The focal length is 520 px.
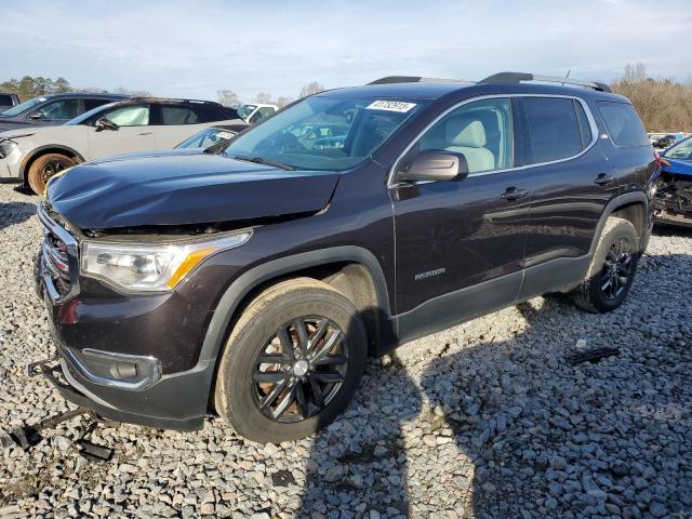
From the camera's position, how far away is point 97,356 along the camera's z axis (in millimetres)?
2303

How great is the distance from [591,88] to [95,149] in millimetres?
8083

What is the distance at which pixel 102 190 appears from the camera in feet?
8.00

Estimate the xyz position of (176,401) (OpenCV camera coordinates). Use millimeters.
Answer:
(-766, 643, 2371)

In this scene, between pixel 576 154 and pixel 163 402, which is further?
pixel 576 154

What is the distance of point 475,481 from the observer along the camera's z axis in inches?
102

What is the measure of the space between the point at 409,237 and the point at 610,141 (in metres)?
2.43

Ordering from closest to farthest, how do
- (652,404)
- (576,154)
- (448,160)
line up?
(448,160) < (652,404) < (576,154)

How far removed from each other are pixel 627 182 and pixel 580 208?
713 mm

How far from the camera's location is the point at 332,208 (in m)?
2.62

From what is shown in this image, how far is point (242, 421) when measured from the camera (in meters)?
2.54

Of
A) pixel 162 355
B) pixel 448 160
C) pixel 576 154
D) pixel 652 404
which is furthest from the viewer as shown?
pixel 576 154

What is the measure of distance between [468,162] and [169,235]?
75.9 inches

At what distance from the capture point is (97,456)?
8.62 feet

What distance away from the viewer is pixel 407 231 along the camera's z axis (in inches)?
113

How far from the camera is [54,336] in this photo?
2.50 metres

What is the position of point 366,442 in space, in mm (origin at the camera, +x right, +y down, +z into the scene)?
(109, 995, 2846)

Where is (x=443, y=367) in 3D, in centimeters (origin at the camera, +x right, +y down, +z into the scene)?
(68, 74, 362)

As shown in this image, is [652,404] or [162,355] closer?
[162,355]

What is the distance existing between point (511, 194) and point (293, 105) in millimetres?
1840

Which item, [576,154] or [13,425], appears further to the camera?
[576,154]

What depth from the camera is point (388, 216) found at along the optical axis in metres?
2.80

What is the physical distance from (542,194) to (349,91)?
156cm
